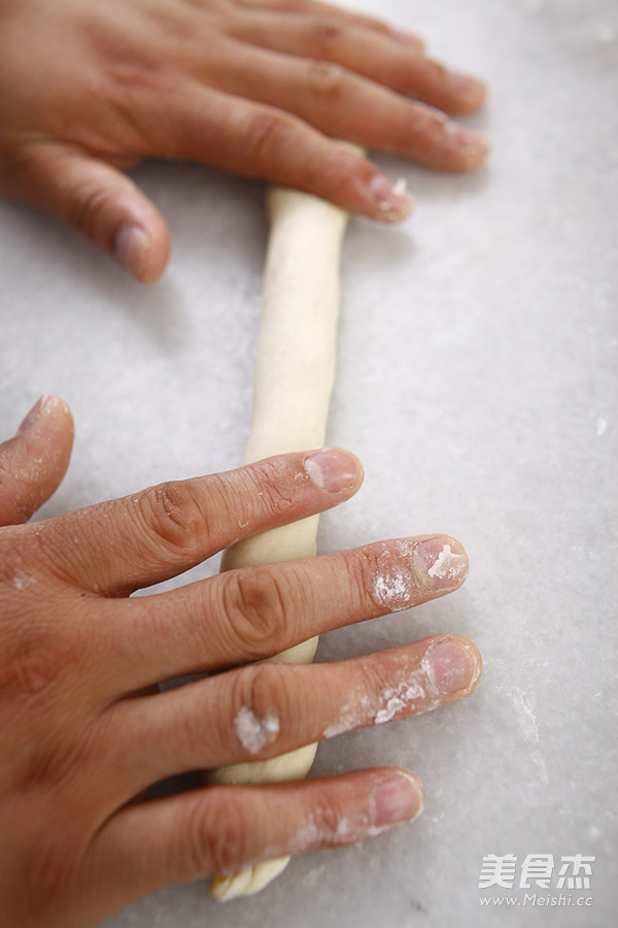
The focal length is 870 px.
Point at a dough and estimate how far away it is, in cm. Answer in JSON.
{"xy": [288, 424], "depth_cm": 20.0}
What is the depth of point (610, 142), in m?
0.263
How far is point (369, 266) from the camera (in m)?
0.247
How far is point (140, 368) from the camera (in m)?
0.233
